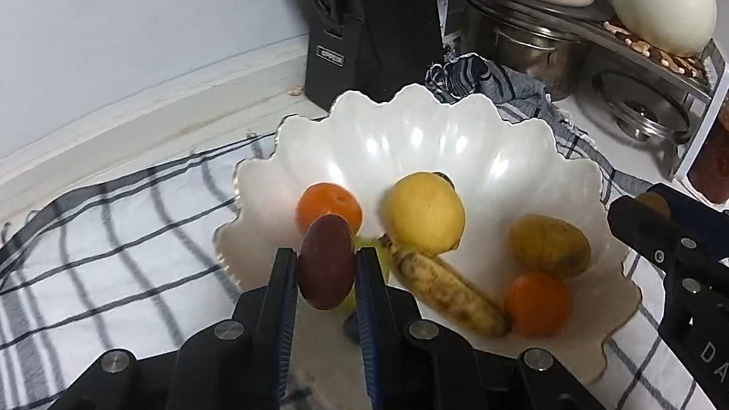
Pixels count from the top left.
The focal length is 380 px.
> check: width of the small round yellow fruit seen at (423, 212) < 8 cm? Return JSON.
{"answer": true}
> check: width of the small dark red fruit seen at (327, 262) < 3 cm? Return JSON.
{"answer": true}
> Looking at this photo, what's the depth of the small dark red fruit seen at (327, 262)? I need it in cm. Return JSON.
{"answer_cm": 11.4}
